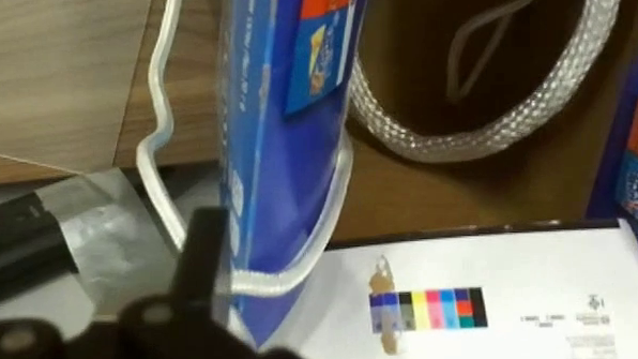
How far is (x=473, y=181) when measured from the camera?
16.48 inches

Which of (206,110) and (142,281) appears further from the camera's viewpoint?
(206,110)

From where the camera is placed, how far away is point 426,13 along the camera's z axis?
431mm

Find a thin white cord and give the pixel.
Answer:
(146, 150)

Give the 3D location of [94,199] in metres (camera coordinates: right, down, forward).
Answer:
(-0.124, 0.011, 0.430)

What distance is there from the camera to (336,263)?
0.292 meters

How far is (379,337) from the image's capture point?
278 millimetres

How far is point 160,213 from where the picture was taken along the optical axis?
43.0 cm

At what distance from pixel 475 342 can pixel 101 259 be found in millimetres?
218

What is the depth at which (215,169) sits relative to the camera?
1.565 feet

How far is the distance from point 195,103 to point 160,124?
0.024 meters

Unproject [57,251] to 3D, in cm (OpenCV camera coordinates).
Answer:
(-13.9, 3.8, 41.5)

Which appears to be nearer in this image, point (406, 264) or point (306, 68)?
point (306, 68)

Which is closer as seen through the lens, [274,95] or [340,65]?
[274,95]

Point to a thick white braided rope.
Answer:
[573, 66]

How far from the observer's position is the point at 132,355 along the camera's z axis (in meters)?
0.111

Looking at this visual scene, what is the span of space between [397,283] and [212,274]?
0.167 metres

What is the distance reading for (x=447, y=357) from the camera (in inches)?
10.80

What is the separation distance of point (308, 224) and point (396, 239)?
59mm
